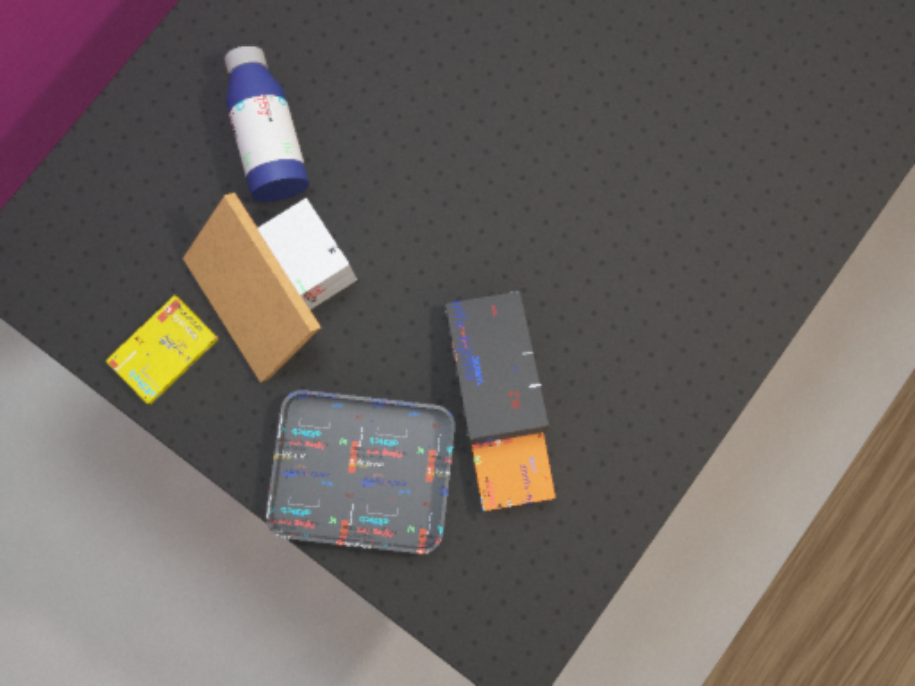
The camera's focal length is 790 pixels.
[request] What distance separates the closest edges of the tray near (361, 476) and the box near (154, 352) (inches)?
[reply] 2.8
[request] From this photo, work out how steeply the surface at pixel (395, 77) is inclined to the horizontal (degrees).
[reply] 0
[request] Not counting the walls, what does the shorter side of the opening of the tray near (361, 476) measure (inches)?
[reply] 4.0
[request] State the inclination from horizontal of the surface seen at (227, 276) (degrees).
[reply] 47
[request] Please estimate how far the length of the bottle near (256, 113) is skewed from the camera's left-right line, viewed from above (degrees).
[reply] 74
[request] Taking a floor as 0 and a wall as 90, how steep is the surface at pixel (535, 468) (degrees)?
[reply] 0
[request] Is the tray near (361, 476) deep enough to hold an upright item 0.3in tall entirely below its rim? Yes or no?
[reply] yes
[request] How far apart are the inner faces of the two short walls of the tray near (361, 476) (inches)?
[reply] 4.8
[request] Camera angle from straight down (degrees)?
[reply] 7
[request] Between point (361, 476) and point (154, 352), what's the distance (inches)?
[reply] 7.1
